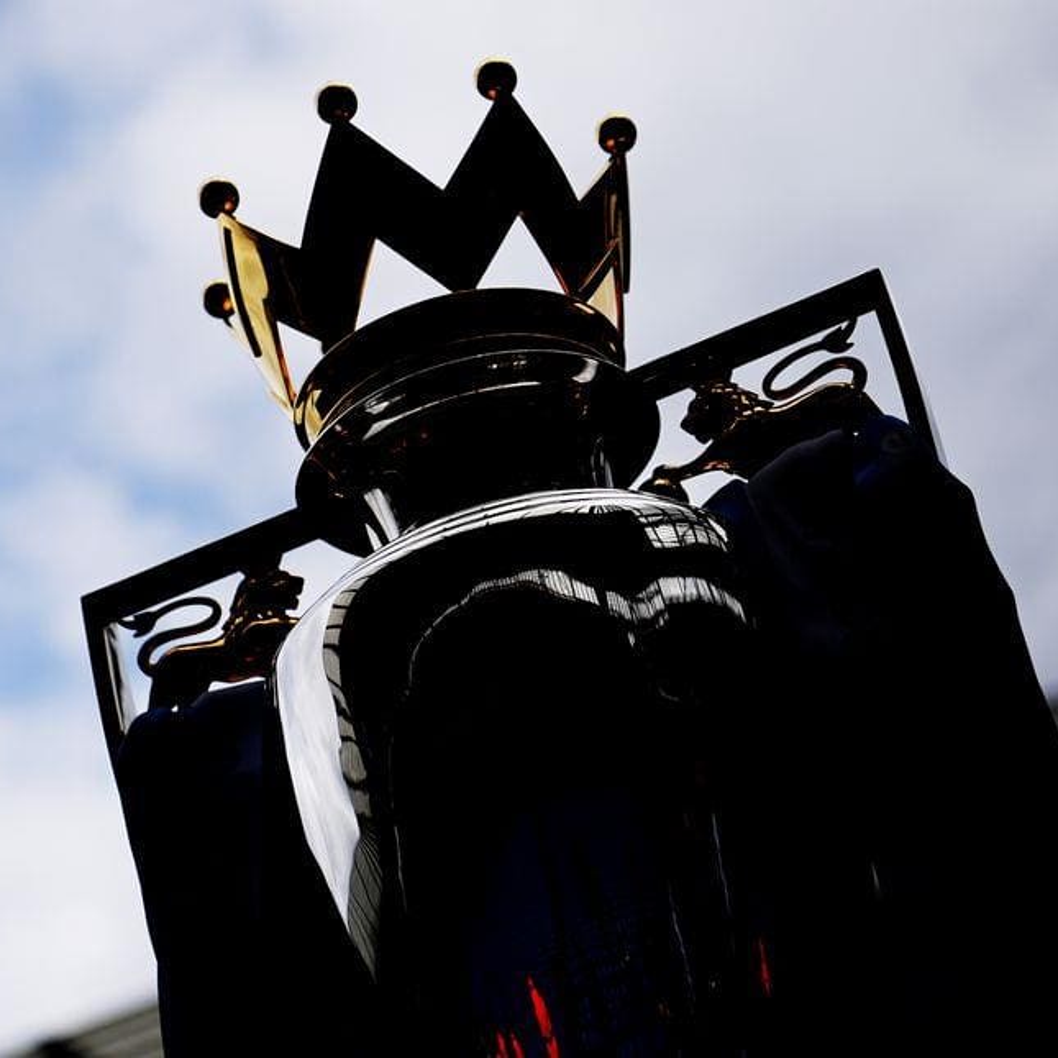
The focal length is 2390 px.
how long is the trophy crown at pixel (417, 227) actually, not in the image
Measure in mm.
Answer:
Around 268 mm, longest side.
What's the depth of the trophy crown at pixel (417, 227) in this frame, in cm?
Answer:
I'd say 146.7 cm.
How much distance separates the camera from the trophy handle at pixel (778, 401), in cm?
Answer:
That's 156.4 cm.
